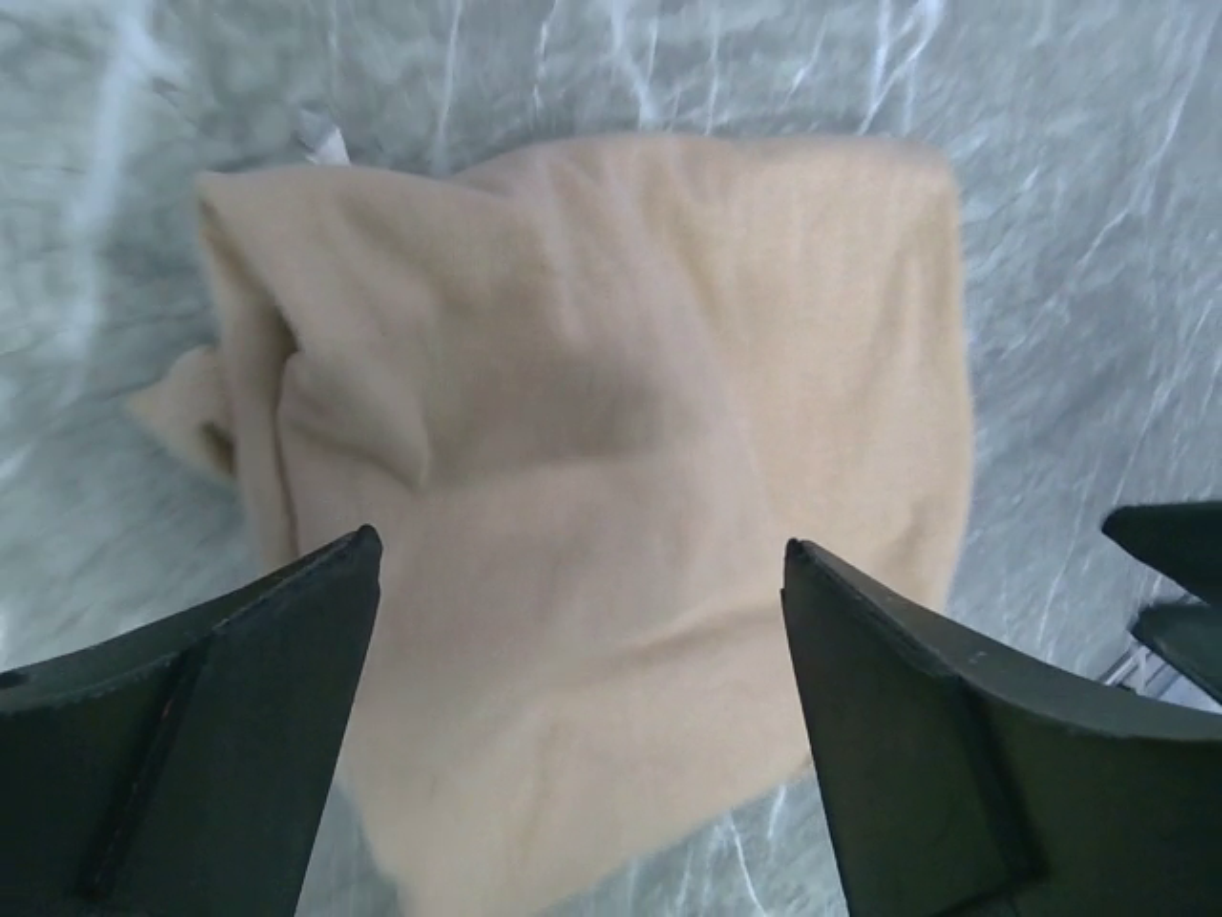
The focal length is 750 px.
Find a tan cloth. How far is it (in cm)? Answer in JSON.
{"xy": [600, 367], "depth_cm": 18.9}
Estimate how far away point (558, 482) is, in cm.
20.0
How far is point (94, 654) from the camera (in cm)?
8.6
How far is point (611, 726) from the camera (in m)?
0.226
